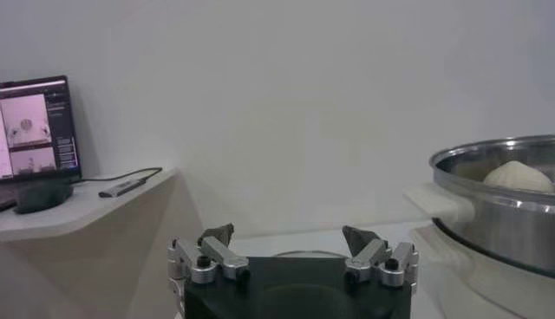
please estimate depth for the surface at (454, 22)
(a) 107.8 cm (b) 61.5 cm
(b) 61.5 cm
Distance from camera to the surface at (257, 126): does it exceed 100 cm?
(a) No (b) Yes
(a) No
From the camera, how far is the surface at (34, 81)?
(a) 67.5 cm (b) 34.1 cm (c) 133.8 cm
(a) 67.5 cm
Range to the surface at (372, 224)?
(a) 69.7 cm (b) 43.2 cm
(a) 69.7 cm
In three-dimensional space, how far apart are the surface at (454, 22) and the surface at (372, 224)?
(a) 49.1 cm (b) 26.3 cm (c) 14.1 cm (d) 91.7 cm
(a) 49.1 cm
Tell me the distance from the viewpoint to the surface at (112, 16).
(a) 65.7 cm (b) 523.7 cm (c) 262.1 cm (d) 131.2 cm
(a) 65.7 cm
